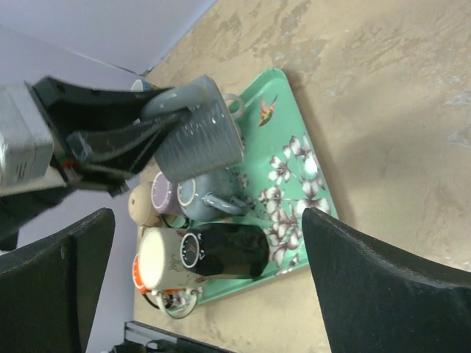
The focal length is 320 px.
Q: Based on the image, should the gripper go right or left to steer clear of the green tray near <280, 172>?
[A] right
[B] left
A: B
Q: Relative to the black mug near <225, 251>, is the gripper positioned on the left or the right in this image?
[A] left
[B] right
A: A
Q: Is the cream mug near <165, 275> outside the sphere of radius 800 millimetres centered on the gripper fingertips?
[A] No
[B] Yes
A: A
